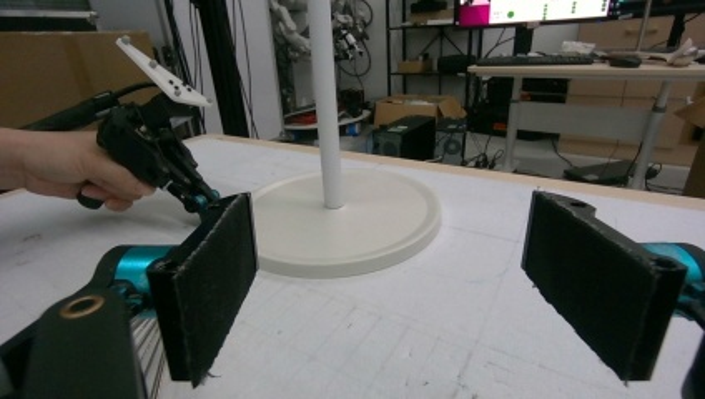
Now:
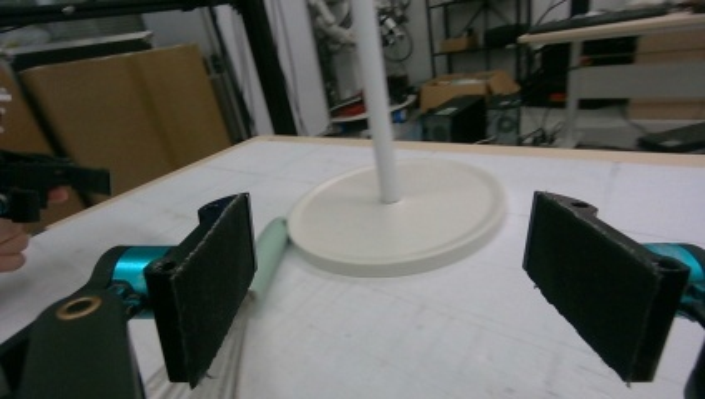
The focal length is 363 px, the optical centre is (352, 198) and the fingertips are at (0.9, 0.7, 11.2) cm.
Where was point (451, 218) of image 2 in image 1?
[389, 226]
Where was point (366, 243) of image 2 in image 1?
[306, 245]
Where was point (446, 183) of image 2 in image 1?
[388, 194]
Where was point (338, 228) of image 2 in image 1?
[279, 229]
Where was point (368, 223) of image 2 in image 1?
[309, 226]
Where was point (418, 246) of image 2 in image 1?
[355, 250]
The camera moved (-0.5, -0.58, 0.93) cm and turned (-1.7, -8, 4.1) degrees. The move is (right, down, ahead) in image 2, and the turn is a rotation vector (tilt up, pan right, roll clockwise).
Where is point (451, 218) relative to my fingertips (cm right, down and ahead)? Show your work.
Match in image 1: (389, 226)
Lens distortion: small
Without the rotation = (389, 226) rotated by (1.7, 8, -4.1) degrees = (443, 211)
Disparity in x = 443 − 451 = -8 px, too small to triangulate
Depth ≈ 30.1 cm
Right of the camera = (x − centre x) × depth ÷ focal length = (451 − 352) × 30.1 ÷ 363 = 8.2 cm
Down from the camera = (y − centre y) × depth ÷ focal length = (218 − 198) × 30.1 ÷ 363 = 1.7 cm
From the fingertips = (right, down, depth) − fingertips = (8.2, 1.7, 30.1) − (0.9, 0.7, 11.2) = (7.3, 1.0, 18.9) cm
Would the fingertips close on that exact spot? no
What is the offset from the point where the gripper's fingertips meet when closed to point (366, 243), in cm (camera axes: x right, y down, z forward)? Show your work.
Match in image 1: (306, 245)
Lens distortion: small
Without the rotation = (306, 245) rotated by (1.7, 8, -4.1) degrees = (360, 235)
Disparity in y = 235 − 243 = -8 px, too small to triangulate
Depth ≈ 29.3 cm
Right of the camera = (x − centre x) × depth ÷ focal length = (366 − 352) × 29.3 ÷ 363 = 1.1 cm
Down from the camera = (y − centre y) × depth ÷ focal length = (243 − 198) × 29.3 ÷ 363 = 3.6 cm
From the fingertips = (right, down, depth) − fingertips = (1.1, 3.6, 29.3) − (0.9, 0.7, 11.2) = (0.2, 2.9, 18.1) cm
Would the fingertips close on that exact spot? no
